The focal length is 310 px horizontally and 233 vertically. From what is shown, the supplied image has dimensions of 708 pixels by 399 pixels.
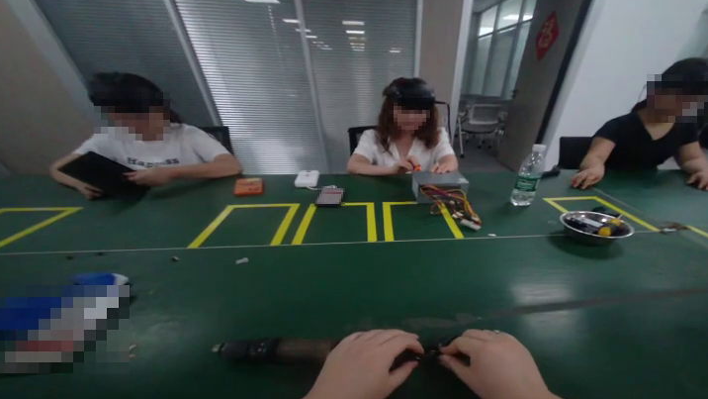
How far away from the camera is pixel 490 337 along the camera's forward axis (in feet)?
1.026

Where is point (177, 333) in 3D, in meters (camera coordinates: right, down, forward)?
(-0.260, 0.267, 0.476)

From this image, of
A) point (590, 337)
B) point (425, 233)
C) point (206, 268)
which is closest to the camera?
point (590, 337)

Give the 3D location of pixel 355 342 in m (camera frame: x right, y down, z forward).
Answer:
(0.001, 0.228, 0.341)

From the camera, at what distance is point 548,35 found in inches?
103.74

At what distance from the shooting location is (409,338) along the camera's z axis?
348 millimetres

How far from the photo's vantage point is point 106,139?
4.686ft

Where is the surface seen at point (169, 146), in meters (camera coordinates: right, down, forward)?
(-0.704, -0.257, 1.435)

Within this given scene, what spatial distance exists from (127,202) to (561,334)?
127.7 cm

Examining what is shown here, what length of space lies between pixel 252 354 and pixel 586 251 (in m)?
0.709

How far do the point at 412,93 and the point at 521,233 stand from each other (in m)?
0.809

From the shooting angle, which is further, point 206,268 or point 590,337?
point 206,268

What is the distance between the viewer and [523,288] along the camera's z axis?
1.611 ft

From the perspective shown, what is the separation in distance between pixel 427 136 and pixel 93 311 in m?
1.226

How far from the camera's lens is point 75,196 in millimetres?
1130

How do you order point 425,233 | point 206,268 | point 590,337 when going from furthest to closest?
point 425,233 > point 206,268 > point 590,337

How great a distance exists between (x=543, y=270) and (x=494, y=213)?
328mm

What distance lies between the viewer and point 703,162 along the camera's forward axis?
104.8 cm

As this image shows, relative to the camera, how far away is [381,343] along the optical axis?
32.9 cm

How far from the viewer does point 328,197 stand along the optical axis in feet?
3.301

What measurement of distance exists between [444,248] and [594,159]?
97.6 centimetres
